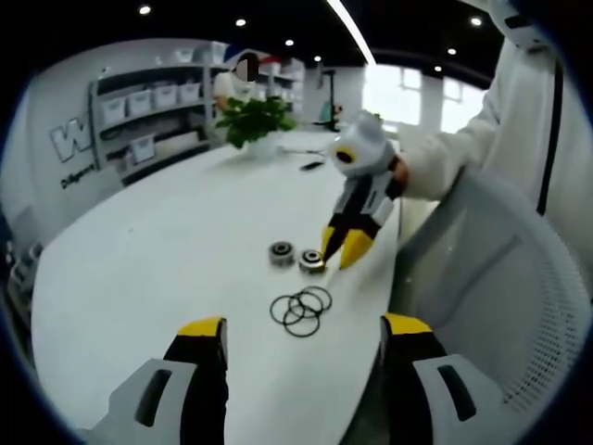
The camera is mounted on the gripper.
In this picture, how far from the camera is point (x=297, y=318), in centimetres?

About 22.1 centimetres.

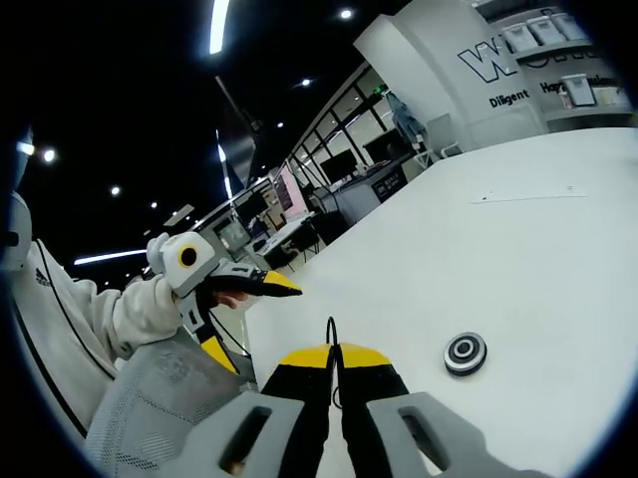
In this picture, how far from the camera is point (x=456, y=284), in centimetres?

About 25.0 centimetres.

